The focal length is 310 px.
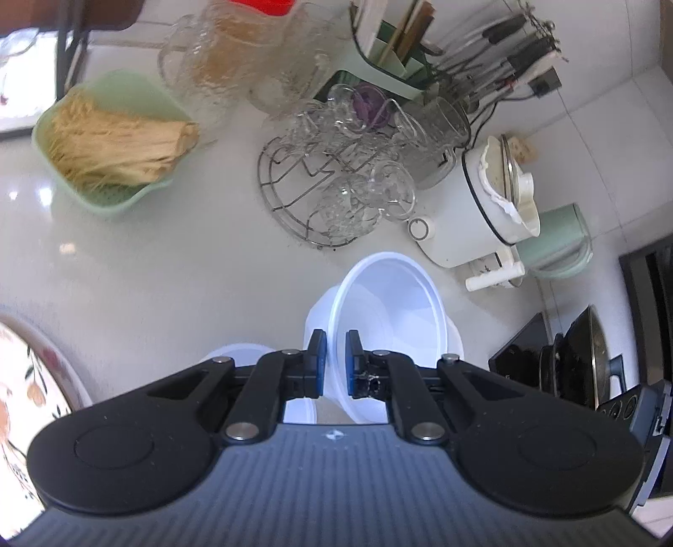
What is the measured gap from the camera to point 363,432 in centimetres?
6.0

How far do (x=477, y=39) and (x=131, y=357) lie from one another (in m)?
0.628

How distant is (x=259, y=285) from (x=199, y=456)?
0.273 meters

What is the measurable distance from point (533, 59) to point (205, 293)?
0.564 metres

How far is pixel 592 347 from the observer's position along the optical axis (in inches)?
18.78

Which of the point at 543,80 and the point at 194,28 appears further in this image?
the point at 543,80

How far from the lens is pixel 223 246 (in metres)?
0.305

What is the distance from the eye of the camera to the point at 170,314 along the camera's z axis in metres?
0.251

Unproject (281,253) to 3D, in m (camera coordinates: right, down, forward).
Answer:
(-0.059, -0.013, 0.345)

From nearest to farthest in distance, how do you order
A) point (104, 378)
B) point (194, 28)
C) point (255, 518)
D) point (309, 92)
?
point (255, 518) < point (104, 378) < point (194, 28) < point (309, 92)

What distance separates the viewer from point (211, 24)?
232 millimetres

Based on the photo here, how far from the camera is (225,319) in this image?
0.927 ft

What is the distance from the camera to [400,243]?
483 mm

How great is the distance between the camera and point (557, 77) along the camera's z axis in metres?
0.549

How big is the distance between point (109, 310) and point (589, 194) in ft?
3.761

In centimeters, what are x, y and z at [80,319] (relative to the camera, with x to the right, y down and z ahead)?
(-21.1, 4.5, 19.6)

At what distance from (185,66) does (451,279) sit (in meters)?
0.514

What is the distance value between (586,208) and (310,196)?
90.0 centimetres

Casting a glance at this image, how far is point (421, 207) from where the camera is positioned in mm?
481

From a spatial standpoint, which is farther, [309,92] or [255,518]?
[309,92]

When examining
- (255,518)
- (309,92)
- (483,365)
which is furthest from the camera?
(483,365)

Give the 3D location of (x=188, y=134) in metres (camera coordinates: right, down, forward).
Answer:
(-0.117, -0.105, 0.218)

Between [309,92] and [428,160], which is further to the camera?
[428,160]
